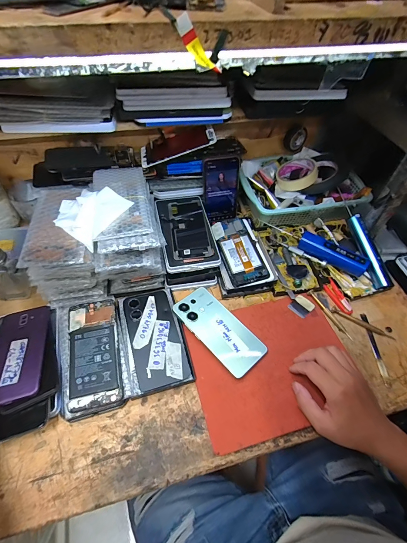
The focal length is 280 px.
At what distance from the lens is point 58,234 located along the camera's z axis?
0.42 metres

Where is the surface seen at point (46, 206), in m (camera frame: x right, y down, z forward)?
(-0.259, -0.107, 0.458)

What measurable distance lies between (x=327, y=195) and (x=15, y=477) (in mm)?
721

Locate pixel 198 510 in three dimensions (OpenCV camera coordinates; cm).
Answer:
(-0.8, 41.1, 47.7)

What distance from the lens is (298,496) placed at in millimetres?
469

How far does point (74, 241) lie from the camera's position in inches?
16.52

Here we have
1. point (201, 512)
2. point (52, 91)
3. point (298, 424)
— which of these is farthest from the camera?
point (201, 512)

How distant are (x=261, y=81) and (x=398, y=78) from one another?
24.1 centimetres

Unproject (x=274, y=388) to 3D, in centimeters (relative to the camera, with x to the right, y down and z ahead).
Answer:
(10.4, 17.2, 40.9)

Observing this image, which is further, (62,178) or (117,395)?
(62,178)

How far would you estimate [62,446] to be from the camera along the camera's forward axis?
1.195 feet

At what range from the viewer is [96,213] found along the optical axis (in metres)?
0.43

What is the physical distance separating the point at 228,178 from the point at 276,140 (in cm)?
17.3

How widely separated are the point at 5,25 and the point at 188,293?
0.41m

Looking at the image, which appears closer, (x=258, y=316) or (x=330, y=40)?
(x=330, y=40)

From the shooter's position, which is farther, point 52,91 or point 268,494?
point 268,494

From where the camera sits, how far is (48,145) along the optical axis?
52.6 centimetres

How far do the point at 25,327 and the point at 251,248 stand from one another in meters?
0.41

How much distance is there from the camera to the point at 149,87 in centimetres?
42.7

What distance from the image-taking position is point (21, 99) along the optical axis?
16.01 inches

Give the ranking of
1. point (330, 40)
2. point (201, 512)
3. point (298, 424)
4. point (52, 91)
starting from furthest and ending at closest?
1. point (201, 512)
2. point (52, 91)
3. point (298, 424)
4. point (330, 40)

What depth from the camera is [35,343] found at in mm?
419

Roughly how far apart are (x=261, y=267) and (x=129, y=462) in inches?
14.15
